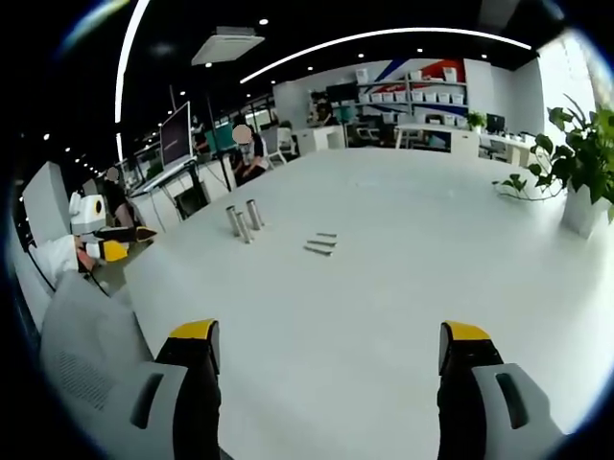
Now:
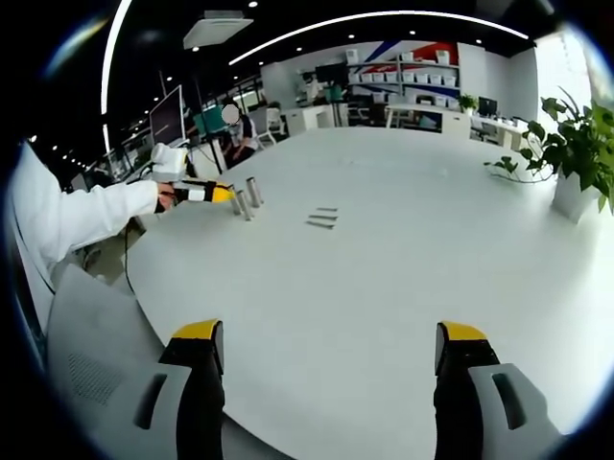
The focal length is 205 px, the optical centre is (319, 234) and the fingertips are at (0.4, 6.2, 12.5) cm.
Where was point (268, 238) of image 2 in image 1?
[265, 262]
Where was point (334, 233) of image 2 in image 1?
[333, 258]
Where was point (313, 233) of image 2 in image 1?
[312, 258]
